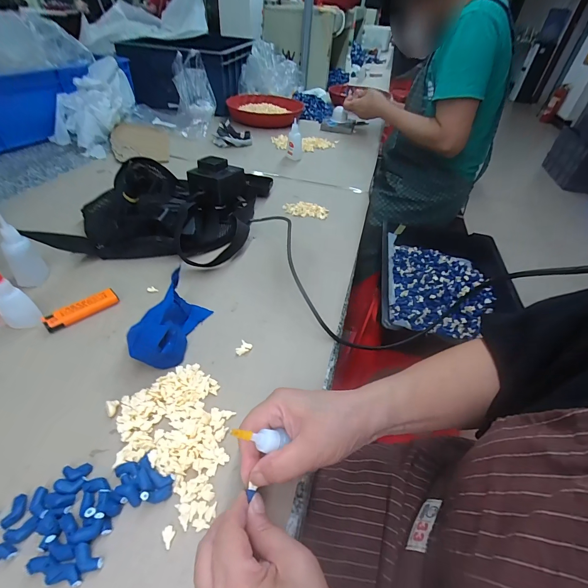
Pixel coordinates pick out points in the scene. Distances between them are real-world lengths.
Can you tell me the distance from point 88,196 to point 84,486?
542mm

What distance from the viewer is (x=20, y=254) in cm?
41.0

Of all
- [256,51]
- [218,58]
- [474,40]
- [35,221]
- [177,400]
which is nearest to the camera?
[177,400]

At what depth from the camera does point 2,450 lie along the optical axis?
283 mm

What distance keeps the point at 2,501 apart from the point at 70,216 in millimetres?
464

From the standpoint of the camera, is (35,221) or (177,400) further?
(35,221)

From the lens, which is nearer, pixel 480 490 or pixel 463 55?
pixel 480 490

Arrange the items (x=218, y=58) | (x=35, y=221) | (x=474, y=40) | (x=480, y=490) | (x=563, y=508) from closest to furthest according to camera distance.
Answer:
1. (x=563, y=508)
2. (x=480, y=490)
3. (x=35, y=221)
4. (x=474, y=40)
5. (x=218, y=58)

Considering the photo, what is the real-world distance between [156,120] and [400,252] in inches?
32.56

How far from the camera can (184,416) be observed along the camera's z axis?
30.7 centimetres

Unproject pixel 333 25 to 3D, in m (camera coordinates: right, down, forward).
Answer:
(0.181, -1.225, 1.460)

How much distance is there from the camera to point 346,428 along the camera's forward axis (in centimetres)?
24.6

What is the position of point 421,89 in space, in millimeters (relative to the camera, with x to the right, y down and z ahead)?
(351, -565, 883)

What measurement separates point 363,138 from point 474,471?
1002 millimetres

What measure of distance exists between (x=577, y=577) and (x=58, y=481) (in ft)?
1.099

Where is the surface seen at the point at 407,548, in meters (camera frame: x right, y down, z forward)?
(0.109, 0.244, 0.307)

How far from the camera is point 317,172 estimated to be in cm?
77.6

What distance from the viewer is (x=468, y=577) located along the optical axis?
0.191m

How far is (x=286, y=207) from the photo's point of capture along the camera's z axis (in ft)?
2.053

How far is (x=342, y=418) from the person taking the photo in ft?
0.813

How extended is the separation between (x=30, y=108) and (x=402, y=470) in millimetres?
1110

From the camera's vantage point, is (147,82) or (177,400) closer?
(177,400)

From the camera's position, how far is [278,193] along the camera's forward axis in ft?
2.161
